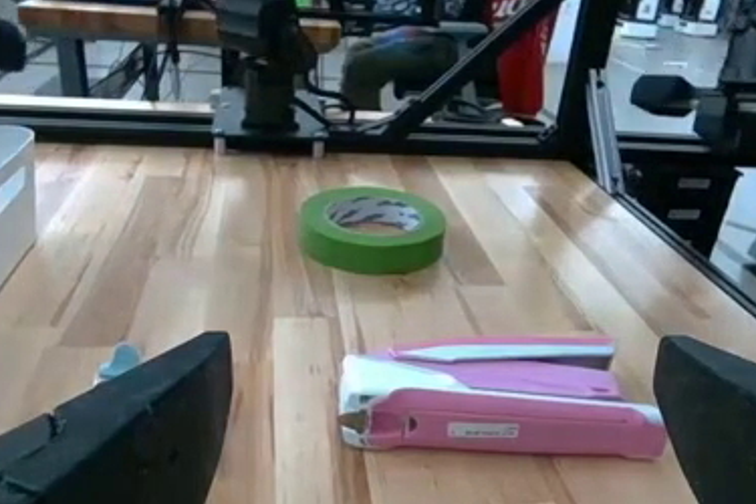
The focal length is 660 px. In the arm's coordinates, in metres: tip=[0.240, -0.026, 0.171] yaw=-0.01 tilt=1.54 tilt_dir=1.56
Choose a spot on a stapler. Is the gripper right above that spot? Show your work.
Stapler: at (484, 396)
Where the gripper would land: below the image
Offset right in the image ≈ 0.044 m
Offset up in the image ≈ 0.188 m
Image right, in the arm's axes = (cos(yaw), sin(yaw)) = (cos(-0.01), sin(-0.01)) = (1.000, -0.010)
Image up, in the arm's axes = (-sin(yaw), cos(yaw)) = (0.010, 1.000)
Move = offset right × image right + offset up × image up = 0.044 × (1.000, -0.010) + 0.188 × (0.010, 1.000) = (0.046, 0.188) m
New position = tip + move = (0.240, -0.026) + (0.046, 0.188) = (0.286, 0.162) m
Distance to move = √(0.046² + 0.188²) = 0.194 m
Lined up (within 0.02 m)? 0.194 ≥ 0.02, so no
